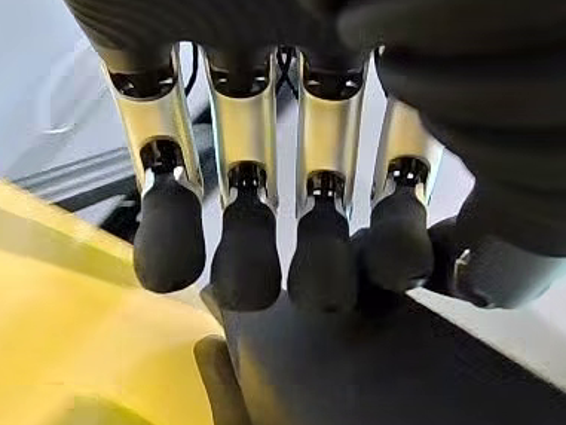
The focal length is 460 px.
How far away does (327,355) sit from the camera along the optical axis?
122 millimetres

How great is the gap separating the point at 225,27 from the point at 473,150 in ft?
0.148

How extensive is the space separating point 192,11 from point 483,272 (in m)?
0.076

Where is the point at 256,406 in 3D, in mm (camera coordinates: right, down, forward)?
(-8, 60, 135)

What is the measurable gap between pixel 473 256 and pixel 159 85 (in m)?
0.083

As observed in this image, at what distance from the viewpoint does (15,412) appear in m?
0.148

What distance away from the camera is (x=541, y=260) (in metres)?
0.091

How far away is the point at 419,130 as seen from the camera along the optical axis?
0.133 meters

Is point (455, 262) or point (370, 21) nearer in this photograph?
point (370, 21)

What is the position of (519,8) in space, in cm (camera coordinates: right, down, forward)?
(2.6, -2.2, 5.6)

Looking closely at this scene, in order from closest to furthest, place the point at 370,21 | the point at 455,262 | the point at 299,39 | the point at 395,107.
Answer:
the point at 370,21
the point at 299,39
the point at 455,262
the point at 395,107

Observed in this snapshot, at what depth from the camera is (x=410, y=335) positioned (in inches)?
4.31

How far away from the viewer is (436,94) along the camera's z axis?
70 millimetres

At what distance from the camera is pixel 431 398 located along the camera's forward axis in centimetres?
9.2

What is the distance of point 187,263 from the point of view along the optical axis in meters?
0.109

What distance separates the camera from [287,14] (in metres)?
0.080

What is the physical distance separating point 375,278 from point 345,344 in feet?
0.068

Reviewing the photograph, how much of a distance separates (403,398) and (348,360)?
0.022 metres

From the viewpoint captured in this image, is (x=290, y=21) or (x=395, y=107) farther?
(x=395, y=107)

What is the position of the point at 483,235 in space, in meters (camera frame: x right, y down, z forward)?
(0.041, 0.005, 0.096)

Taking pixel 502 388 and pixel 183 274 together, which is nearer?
pixel 502 388

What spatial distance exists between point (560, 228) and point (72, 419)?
15.9 centimetres

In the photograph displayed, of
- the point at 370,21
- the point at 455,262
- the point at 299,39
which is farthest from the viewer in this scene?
the point at 455,262
